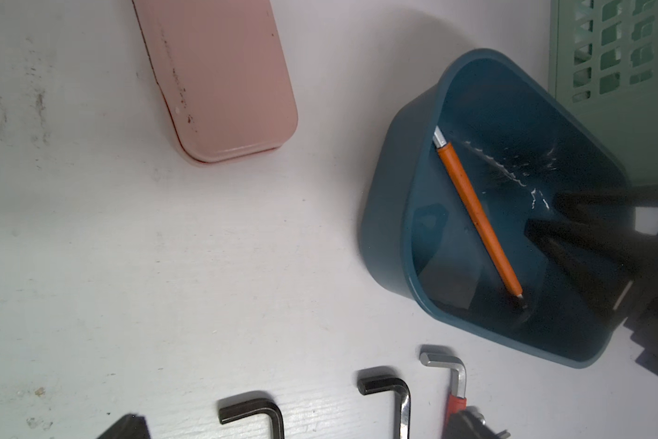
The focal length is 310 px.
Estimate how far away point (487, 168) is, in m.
0.285
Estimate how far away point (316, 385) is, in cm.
23.1
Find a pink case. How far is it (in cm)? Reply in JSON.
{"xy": [206, 14], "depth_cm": 16.5}
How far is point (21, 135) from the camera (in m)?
0.159
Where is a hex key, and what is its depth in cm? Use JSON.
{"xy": [258, 406], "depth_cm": 20.7}
